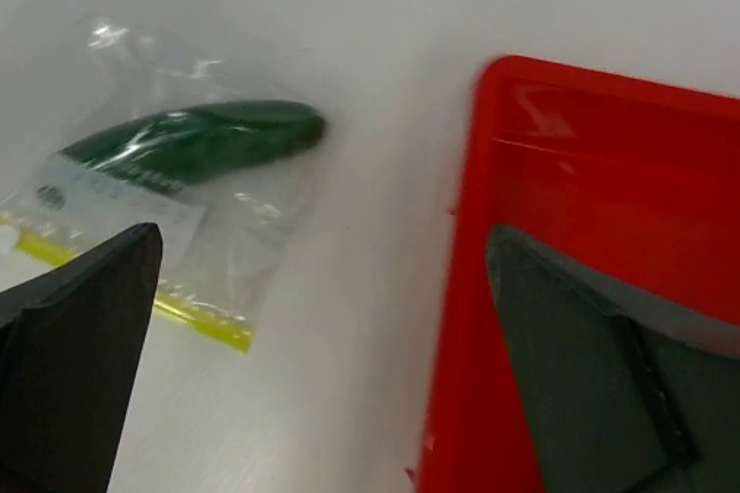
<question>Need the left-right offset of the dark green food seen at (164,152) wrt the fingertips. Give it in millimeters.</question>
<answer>94 millimeters left</answer>
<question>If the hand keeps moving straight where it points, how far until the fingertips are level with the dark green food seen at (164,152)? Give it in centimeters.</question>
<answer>14.1 centimeters</answer>
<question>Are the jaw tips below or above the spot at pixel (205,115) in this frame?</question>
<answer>below</answer>
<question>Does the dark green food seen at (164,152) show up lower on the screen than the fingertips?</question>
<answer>no</answer>
